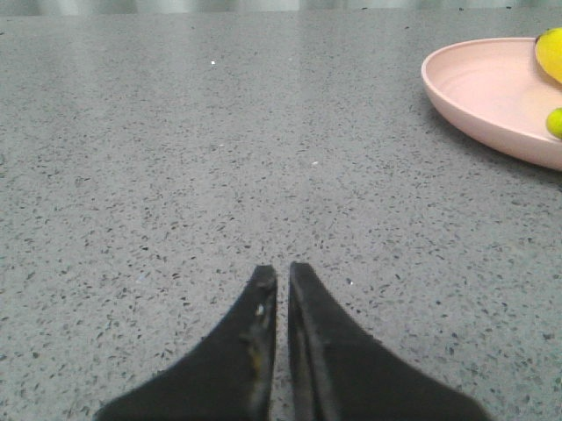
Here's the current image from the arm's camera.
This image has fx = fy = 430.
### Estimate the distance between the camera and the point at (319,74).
About 390 millimetres

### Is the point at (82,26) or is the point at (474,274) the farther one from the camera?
The point at (82,26)

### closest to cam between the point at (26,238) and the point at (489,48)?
The point at (26,238)

